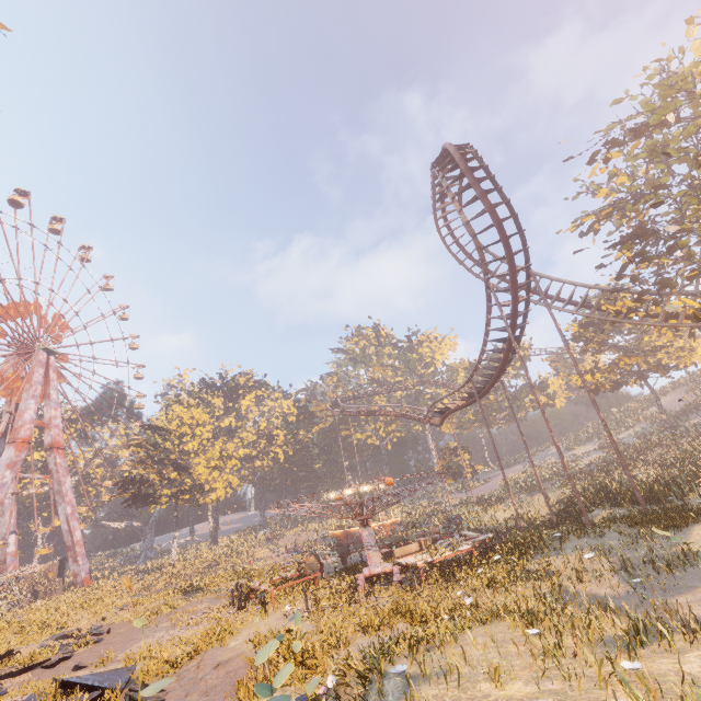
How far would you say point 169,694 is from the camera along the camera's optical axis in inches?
350

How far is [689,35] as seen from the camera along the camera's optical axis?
18.2 meters

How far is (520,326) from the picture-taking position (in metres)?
19.7

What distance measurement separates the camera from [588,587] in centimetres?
858

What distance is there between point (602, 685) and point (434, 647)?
3.12m

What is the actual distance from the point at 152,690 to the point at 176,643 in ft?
35.8

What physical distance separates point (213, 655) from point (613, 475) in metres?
32.1

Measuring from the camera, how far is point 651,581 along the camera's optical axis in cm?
837

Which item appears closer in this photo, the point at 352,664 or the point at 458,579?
the point at 352,664

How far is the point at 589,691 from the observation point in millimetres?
4133

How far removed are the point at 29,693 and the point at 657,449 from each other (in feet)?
146

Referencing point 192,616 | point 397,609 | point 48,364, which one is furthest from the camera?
point 48,364

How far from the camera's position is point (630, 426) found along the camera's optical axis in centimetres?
4862

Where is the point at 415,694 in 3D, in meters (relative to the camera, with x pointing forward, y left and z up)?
(4.75, -0.88, -4.67)

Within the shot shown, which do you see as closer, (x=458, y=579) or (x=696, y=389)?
(x=458, y=579)

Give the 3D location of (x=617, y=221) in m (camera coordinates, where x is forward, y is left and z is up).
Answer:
(21.64, -16.47, 7.95)

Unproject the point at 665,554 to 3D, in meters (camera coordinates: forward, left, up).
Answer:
(9.70, -8.72, -5.66)

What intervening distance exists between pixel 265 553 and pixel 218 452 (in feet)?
50.4

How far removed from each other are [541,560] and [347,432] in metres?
69.8

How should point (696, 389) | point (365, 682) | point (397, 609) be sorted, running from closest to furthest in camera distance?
point (365, 682), point (397, 609), point (696, 389)

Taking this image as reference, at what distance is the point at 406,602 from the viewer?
1037 centimetres

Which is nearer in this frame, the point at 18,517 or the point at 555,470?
the point at 555,470

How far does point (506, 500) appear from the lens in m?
36.4
